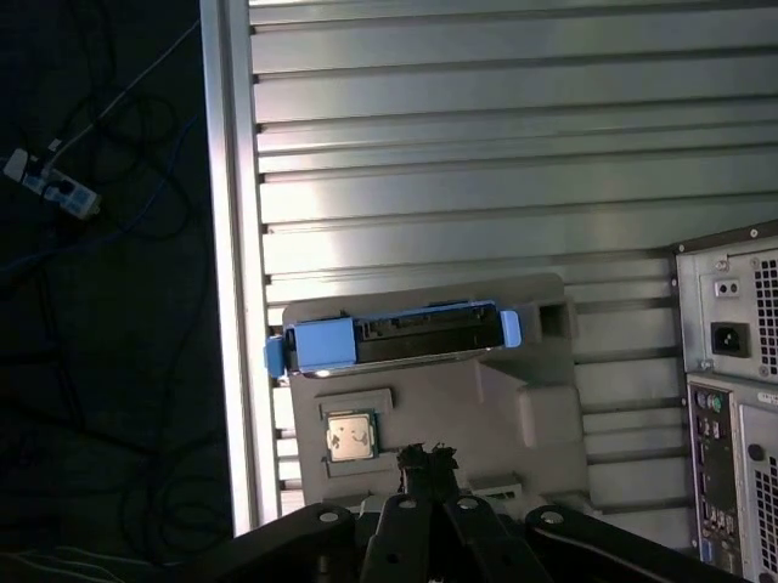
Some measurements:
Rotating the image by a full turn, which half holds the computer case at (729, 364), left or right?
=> Right
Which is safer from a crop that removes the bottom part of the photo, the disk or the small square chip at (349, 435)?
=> The disk
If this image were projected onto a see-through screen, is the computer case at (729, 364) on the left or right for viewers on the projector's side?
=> Right
